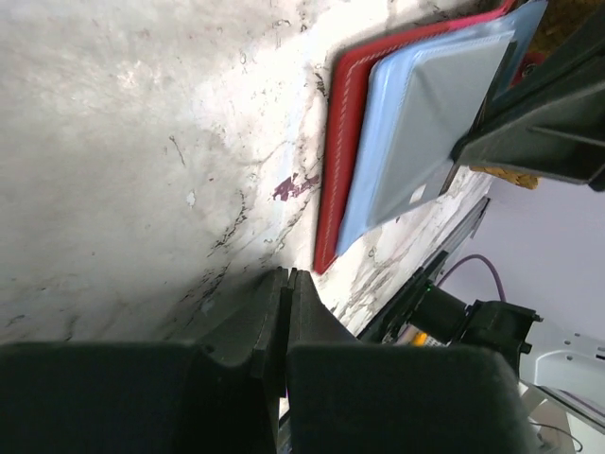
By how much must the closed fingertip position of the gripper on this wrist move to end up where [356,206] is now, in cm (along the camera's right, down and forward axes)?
(2.9, -3.0, 1.1)

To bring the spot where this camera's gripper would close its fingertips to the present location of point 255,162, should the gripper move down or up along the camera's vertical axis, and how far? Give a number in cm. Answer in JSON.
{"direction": "up", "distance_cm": 3.9}

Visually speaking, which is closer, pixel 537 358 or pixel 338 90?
pixel 338 90

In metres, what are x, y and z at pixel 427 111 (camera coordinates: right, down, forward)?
(0.050, -0.049, 0.151)

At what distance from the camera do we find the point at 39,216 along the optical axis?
0.065 m

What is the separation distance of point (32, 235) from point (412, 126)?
0.437 feet

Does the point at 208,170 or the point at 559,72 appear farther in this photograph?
the point at 559,72

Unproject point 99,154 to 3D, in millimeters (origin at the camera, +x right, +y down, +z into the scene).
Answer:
(-38, -14, 68)

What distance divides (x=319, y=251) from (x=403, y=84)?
7.7 cm

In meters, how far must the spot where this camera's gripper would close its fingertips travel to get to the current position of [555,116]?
0.148

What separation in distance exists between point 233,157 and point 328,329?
0.164 ft

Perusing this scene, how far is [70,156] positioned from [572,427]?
3.525ft

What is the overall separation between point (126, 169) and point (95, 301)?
0.033 m

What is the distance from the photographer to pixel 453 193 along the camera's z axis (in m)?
0.390

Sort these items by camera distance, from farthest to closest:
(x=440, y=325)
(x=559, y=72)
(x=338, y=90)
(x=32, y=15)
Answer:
(x=440, y=325)
(x=559, y=72)
(x=338, y=90)
(x=32, y=15)

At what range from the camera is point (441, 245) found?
1.716 feet

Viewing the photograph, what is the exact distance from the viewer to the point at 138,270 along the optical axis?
0.090m

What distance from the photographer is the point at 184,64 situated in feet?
0.240

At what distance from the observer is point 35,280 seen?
0.070 metres

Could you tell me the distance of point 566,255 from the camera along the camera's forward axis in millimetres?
651

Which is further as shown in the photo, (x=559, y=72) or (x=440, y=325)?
(x=440, y=325)

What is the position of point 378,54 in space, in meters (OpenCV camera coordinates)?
(0.023, -0.056, 0.117)

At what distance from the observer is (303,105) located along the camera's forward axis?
11.1cm

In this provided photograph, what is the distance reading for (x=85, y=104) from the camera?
0.204ft

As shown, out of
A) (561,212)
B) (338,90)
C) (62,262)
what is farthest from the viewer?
(561,212)

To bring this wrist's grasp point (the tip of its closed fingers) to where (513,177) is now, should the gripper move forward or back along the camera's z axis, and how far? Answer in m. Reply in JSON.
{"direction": "forward", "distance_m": 0.193}

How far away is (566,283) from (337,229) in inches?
27.15
